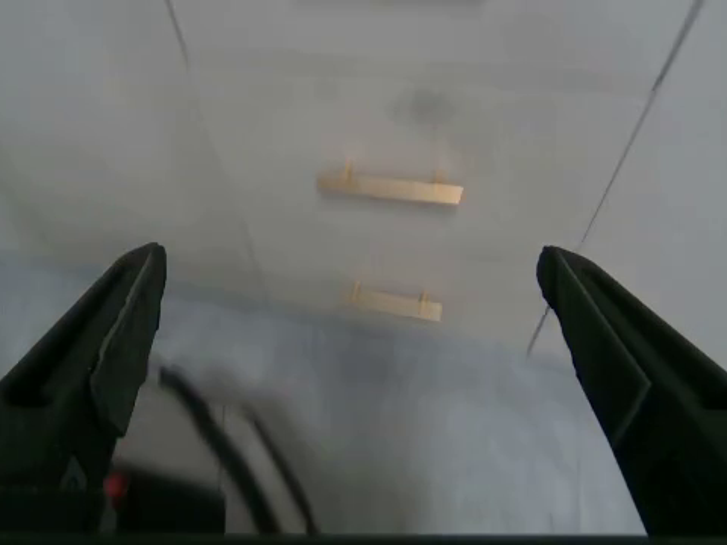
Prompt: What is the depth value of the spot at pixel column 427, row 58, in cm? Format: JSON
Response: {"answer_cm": 39}

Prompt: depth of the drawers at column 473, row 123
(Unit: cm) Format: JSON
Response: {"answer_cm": 43}

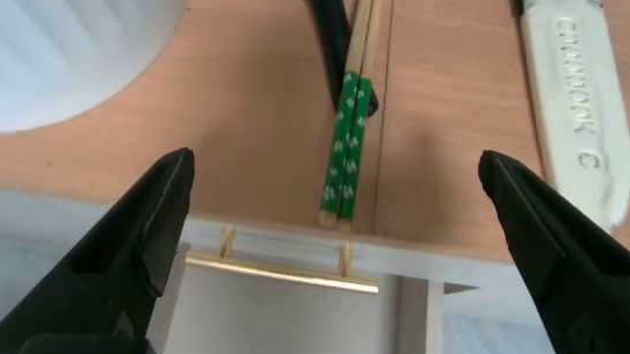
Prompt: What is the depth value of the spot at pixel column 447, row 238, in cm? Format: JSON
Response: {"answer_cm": 16}

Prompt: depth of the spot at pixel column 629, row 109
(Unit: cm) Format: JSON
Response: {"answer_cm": 19}

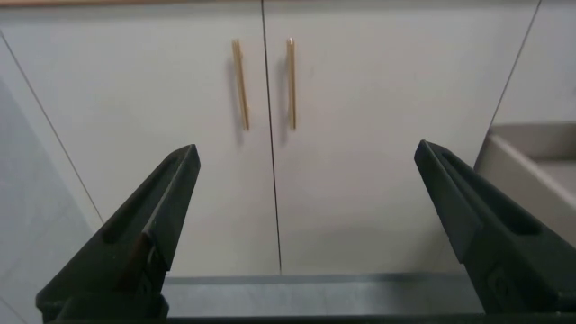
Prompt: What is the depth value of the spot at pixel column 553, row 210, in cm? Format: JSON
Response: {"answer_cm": 41}

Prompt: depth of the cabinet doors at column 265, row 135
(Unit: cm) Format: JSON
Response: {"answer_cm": 51}

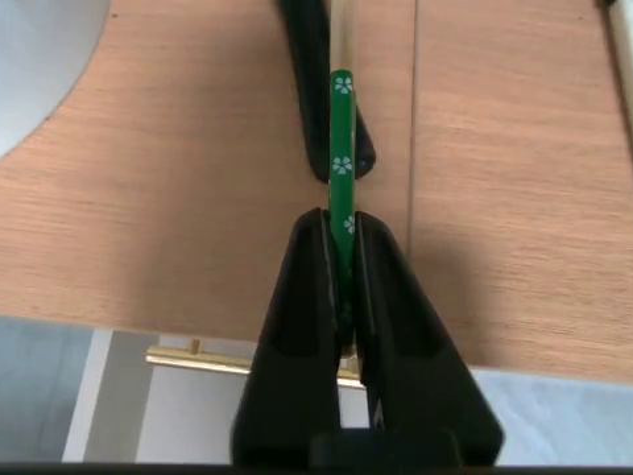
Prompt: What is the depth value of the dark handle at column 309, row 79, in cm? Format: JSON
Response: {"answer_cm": 15}

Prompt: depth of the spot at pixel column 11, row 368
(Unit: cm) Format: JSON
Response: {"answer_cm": 82}

